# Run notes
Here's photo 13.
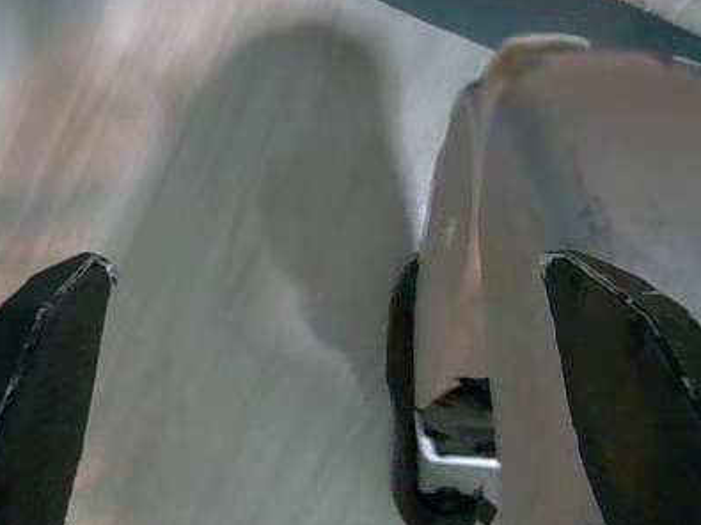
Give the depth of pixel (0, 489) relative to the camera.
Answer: roughly 7.1 centimeters
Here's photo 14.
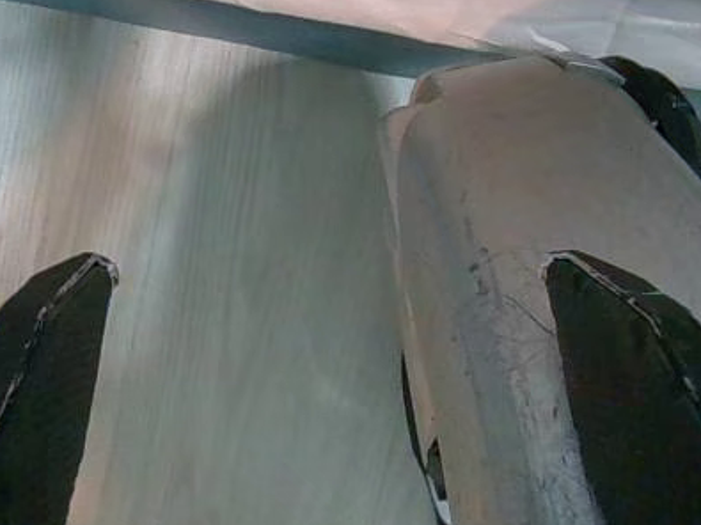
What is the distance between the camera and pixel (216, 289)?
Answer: roughly 51.2 centimeters
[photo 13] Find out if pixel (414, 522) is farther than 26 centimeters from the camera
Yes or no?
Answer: yes
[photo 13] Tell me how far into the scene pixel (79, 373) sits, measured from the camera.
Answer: roughly 9.6 centimeters
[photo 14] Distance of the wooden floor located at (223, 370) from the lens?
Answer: roughly 51.9 centimeters
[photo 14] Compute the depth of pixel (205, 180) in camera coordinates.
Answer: roughly 50.3 centimeters
